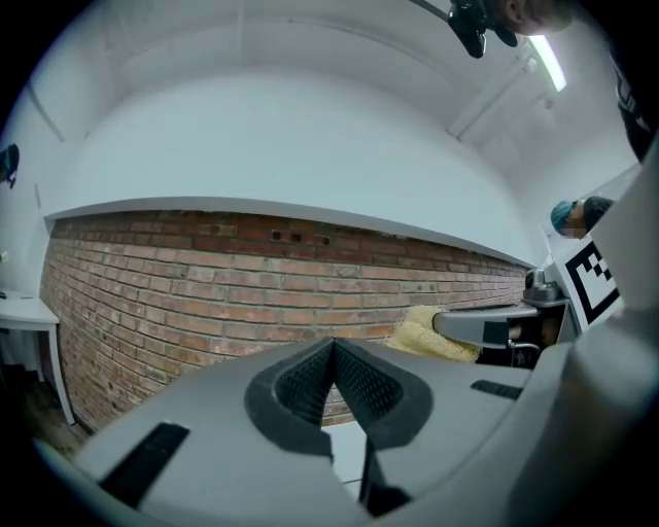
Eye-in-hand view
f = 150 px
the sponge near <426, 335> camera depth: 14.3 centimeters
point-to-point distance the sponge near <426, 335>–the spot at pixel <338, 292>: 43.1 centimeters
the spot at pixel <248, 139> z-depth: 48.2 centimeters
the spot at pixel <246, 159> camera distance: 45.8 centimeters
